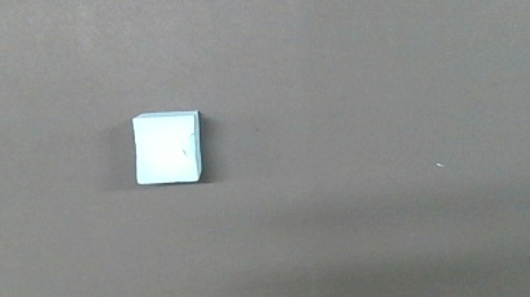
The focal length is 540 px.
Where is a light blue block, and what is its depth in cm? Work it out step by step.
Position in the image: (165, 136)
Endpoints: (165, 113), (169, 182)
Apparent size = √((169 − 165)² + (182 − 113)²) = 69 px
Physical size ≈ 6.4 cm
Distance from the camera = focal length × physical size ÷ apparent size = 540 × 6.4 ÷ 69 = 50.1 cm
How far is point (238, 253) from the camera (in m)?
0.580
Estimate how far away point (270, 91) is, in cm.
53.8
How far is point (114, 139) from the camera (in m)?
0.553
